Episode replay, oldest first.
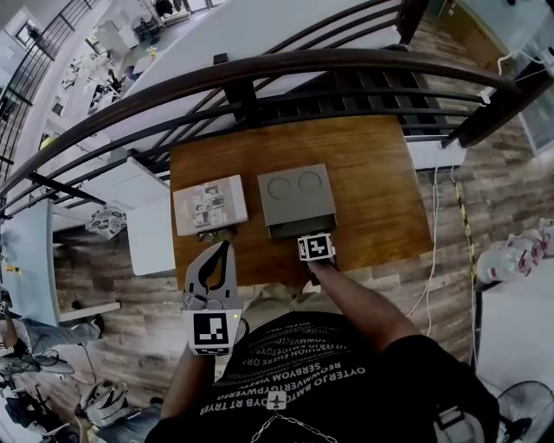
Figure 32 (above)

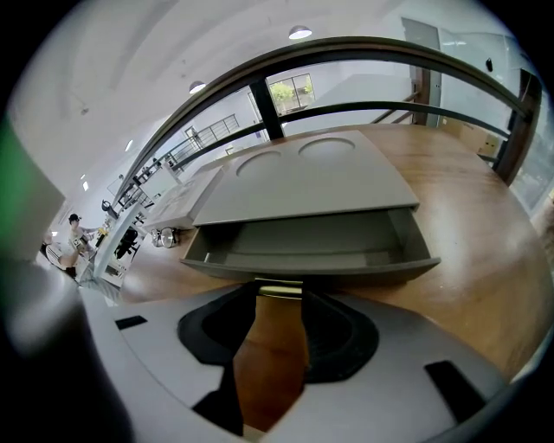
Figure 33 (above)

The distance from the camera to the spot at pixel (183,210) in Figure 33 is 23 centimetres.
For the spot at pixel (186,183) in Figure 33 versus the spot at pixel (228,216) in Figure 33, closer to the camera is the spot at pixel (228,216) in Figure 33.
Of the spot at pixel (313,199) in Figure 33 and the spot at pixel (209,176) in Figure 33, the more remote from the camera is the spot at pixel (209,176) in Figure 33.
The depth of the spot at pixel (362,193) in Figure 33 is 10 centimetres.
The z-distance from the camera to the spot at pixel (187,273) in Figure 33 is 18 centimetres.
